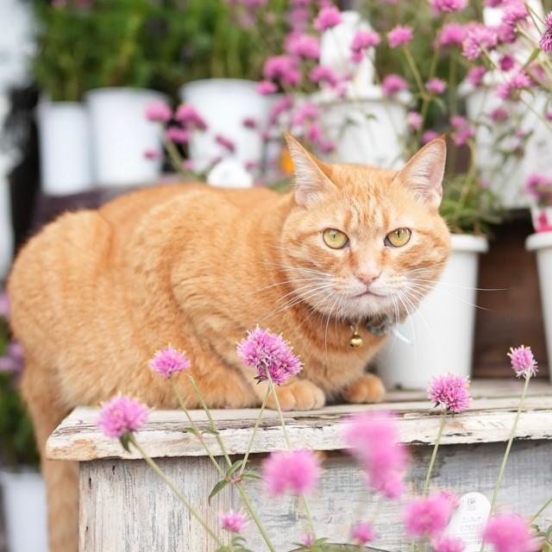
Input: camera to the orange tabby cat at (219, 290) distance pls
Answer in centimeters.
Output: 79.4 centimeters
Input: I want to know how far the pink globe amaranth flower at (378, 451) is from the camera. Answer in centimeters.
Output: 48.0 centimeters
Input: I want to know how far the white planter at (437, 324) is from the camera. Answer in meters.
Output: 0.894 meters
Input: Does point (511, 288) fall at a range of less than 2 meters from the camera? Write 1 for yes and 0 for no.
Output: 1
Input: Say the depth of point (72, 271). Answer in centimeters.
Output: 87.2 centimeters
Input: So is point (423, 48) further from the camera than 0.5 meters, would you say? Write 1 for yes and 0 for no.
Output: 1
